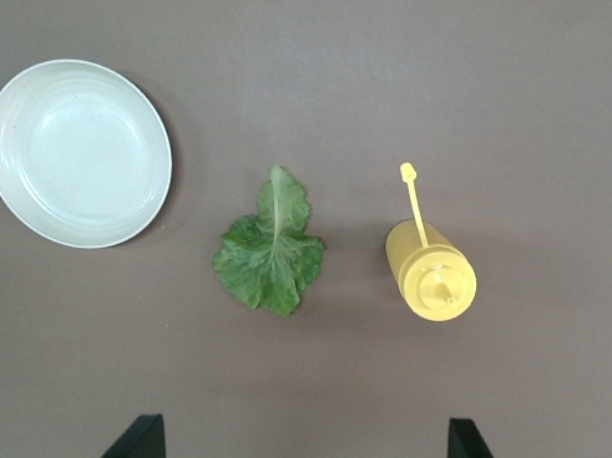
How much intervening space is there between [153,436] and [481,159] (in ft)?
1.567

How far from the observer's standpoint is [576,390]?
57.0cm

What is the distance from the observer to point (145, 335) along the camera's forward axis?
596mm

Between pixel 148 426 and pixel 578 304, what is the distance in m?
0.556

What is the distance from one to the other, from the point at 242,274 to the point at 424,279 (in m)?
0.243

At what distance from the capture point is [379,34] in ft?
1.692

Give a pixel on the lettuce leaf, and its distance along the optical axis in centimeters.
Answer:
(268, 247), 54.8 centimeters

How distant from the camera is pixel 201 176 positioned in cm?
55.7

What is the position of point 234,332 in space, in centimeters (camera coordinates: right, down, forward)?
(-8.5, 12.7, 58.8)

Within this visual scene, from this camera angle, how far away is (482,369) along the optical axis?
574 mm

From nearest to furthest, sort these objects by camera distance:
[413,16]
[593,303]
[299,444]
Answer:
1. [413,16]
2. [593,303]
3. [299,444]

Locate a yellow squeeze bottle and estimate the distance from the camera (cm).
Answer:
[430, 278], 38.6 cm

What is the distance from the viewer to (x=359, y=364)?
0.584 meters

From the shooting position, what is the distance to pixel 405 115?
0.528 meters

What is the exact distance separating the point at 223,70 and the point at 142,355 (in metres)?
0.351

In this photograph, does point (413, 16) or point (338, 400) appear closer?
point (413, 16)

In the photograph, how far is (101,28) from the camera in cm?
53.6

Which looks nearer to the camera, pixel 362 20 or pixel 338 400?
pixel 362 20

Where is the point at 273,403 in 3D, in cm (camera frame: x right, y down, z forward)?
(-4.0, 22.1, 60.1)
